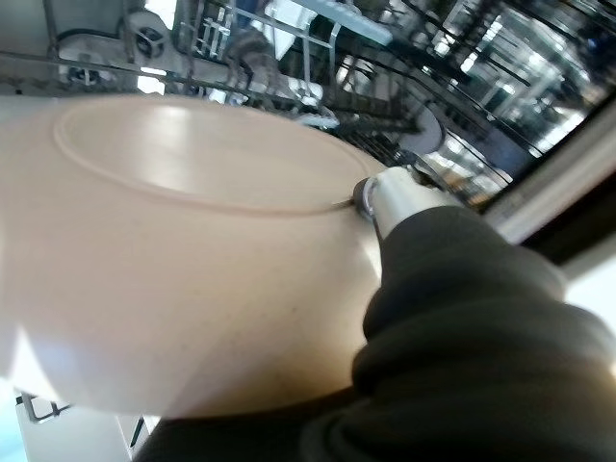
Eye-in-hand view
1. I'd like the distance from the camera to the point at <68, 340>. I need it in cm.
6.5
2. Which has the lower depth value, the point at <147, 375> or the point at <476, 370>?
point at <476, 370>
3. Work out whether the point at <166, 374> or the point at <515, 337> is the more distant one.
point at <166, 374>
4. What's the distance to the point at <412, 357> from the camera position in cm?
5.0
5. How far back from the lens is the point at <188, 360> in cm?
6.7
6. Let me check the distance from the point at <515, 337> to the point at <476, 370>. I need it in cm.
0.7
